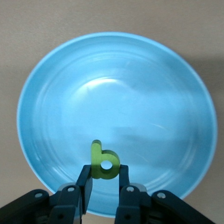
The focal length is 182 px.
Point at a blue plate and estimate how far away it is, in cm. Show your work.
Location: (49, 93)
Edge pixels: (17, 109), (216, 118)
Apparent span = √((216 - 17)² + (118 - 109)²) = 199 px
Physical span ≈ 19.1 cm
Distance = focal length × physical span / apparent span = 182 × 19.1 / 199 = 17.5 cm
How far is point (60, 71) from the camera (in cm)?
18.1
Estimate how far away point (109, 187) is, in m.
0.220
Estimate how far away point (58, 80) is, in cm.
18.7
